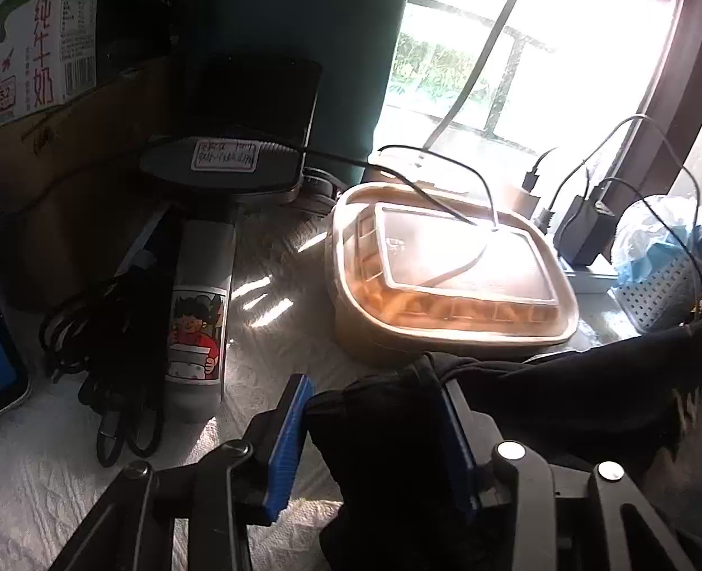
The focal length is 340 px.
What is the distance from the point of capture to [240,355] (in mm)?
188

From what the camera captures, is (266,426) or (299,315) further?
(299,315)

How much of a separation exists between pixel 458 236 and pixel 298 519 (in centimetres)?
18.1

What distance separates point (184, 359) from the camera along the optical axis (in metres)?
0.137

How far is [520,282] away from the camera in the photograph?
19.5cm

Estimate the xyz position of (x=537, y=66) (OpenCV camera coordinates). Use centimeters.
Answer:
(19.5, -23.9, 27.2)

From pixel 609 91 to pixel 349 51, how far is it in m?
0.331

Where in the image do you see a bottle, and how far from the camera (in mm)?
(198,319), 141 mm

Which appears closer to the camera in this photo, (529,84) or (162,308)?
(162,308)

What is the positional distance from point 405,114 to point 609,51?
281 millimetres

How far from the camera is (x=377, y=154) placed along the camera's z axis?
0.264 meters

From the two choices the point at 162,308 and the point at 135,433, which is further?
the point at 162,308

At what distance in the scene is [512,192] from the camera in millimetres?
269

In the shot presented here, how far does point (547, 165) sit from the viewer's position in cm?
26.0

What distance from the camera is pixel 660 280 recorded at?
249 mm

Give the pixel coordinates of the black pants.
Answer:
(589, 420)

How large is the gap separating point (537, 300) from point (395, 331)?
3.92 inches

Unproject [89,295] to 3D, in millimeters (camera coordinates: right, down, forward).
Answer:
(-155, 4, 159)

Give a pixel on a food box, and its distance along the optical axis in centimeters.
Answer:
(450, 286), 17.9 centimeters

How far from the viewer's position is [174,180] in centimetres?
13.6

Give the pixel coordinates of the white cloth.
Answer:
[8, 515]
